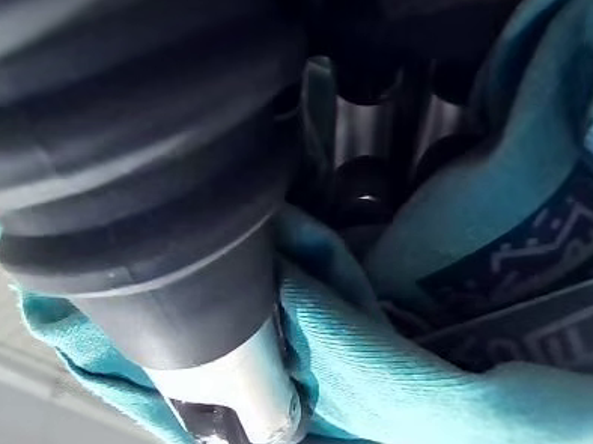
Verify: the spot at x=304, y=226 has smaller depth from the camera than the spot at x=50, y=121. Yes or no?
no

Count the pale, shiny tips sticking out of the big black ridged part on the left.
There is one pale, shiny tip.

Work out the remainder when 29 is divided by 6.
The remainder is 5.

Find the real distance, not the image one, between the teal cloth at x=417, y=381 and the spot at x=221, y=336.
3.0cm

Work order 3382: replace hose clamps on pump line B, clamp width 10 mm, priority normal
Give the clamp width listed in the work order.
10 mm

What distance separates the spot at x=221, y=336 from the camera?
6.3cm

Estimate depth: the teal cloth at x=417, y=381.
6.7cm

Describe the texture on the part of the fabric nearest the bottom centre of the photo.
fine ribbed lines

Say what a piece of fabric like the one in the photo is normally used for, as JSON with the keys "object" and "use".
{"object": "fabric", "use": "wearing, covering or wiping things"}

